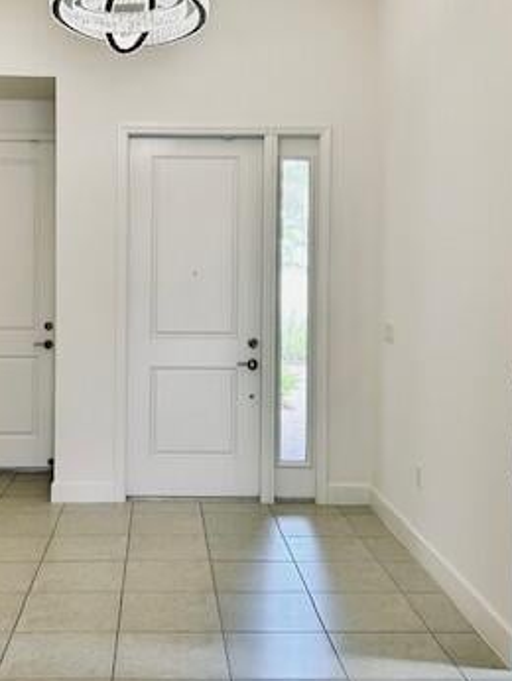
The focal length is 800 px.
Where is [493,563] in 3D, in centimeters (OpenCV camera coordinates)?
(87, 83, 318)

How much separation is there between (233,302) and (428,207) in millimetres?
1446

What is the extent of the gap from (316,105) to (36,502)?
2.87 meters

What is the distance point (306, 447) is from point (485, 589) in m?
1.82

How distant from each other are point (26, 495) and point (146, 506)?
77 centimetres

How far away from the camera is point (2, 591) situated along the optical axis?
3.49 meters

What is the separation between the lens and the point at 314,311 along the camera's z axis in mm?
4850

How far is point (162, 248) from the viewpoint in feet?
15.7

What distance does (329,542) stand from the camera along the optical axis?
4.27m

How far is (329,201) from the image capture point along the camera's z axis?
4765mm

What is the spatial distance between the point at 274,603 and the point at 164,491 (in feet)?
5.12

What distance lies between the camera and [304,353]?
4.89 m

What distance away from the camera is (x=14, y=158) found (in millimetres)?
5191

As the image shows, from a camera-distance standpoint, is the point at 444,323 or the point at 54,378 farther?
the point at 54,378

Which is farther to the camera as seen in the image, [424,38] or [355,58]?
[355,58]

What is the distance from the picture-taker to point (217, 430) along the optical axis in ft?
16.1

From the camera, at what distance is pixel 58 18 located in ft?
11.9

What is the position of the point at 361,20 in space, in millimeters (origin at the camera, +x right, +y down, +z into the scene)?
(614, -1872, 4658)

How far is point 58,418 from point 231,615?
1.83 m

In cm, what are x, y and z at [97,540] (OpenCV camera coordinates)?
(-82, 103, 416)
